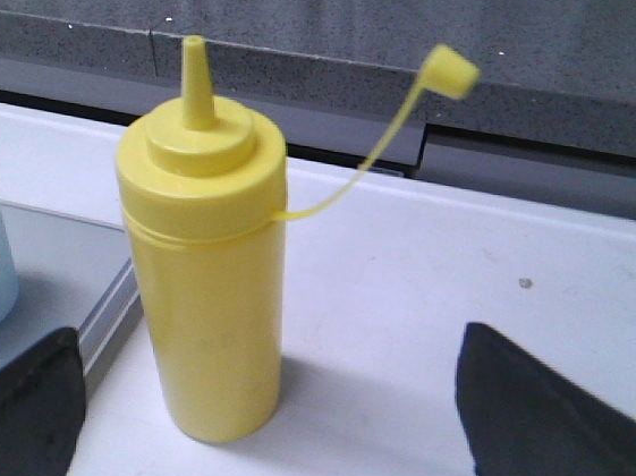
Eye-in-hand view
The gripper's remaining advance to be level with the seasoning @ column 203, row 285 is 7.7 centimeters.
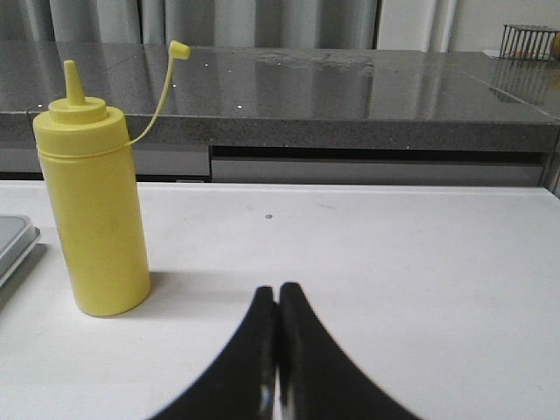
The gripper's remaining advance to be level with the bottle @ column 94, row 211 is 19.3 centimeters.
